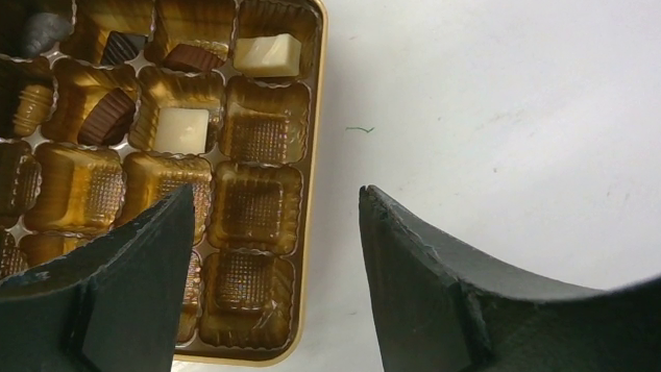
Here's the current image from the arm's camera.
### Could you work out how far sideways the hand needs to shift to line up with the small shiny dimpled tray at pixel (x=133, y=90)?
left 78 millimetres

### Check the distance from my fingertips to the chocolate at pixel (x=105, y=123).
129 millimetres

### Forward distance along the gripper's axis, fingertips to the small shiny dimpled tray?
95 millimetres

